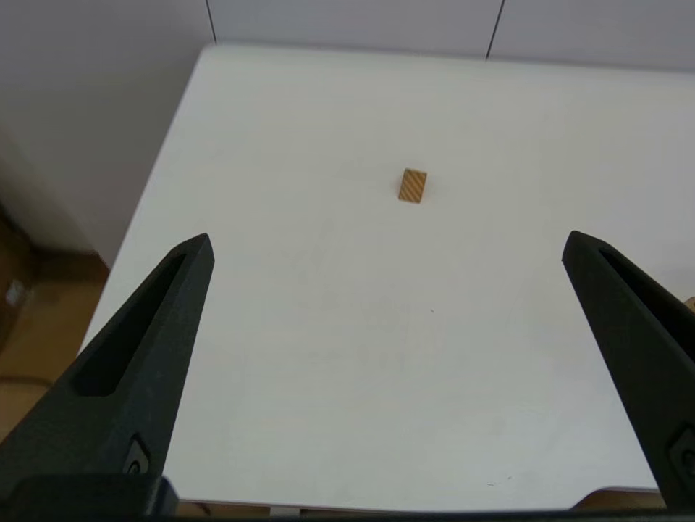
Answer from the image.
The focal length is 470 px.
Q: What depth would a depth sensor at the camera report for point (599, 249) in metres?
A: about 0.110 metres
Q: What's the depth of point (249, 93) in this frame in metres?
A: about 0.617 metres
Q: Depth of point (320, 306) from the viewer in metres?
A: about 0.442 metres
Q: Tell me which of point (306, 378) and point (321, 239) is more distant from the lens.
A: point (321, 239)
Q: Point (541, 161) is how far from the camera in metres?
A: about 0.560 metres
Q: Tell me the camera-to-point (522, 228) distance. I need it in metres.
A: about 0.501 metres
